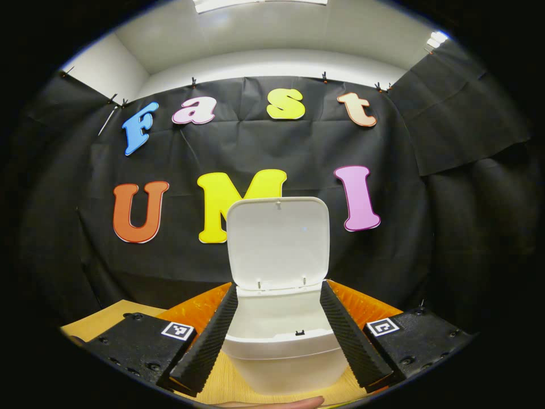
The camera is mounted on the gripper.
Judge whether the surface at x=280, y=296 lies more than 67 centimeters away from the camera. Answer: no
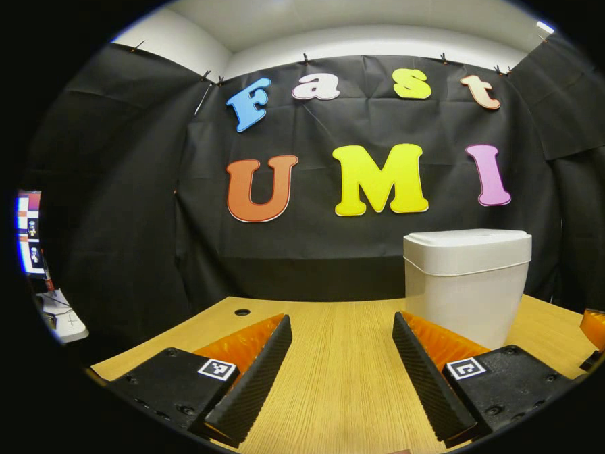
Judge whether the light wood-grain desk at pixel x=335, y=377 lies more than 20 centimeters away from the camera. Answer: yes
